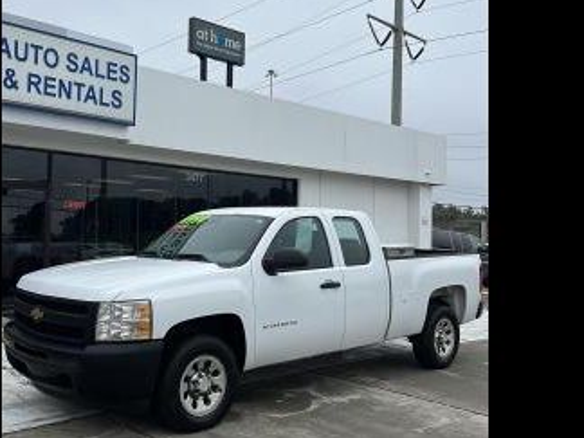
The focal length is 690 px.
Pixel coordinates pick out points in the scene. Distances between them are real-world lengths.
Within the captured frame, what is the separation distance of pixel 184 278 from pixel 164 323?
0.46 metres

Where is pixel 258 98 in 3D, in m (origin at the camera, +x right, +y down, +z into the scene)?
(-0.76, -2.73, 15.65)

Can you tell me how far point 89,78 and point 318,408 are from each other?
26.2 feet

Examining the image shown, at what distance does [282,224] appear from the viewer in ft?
21.8

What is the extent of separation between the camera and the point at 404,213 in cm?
2167

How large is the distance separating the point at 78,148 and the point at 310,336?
779cm

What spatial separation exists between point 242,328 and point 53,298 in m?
1.59

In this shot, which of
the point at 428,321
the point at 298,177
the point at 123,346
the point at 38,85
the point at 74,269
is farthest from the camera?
the point at 298,177

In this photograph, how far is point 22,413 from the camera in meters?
5.89

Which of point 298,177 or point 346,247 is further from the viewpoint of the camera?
point 298,177

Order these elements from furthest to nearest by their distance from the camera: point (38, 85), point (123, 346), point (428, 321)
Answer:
1. point (38, 85)
2. point (428, 321)
3. point (123, 346)

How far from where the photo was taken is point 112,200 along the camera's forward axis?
43.9 ft

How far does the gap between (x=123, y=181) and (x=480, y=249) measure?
984cm

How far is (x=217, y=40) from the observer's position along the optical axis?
17.6 metres

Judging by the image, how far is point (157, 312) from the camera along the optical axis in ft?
17.2

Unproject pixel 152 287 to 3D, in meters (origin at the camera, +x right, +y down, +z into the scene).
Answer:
(-1.09, 0.53, 5.35)

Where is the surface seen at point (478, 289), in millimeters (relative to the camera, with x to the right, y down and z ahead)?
(2322, 877, 8835)

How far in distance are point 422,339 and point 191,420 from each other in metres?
3.58

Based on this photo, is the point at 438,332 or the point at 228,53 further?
the point at 228,53

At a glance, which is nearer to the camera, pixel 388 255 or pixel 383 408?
pixel 383 408

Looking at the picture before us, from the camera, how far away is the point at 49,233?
12401mm

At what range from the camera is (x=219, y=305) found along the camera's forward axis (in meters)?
5.68

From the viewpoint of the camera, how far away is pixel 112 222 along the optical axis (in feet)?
43.9
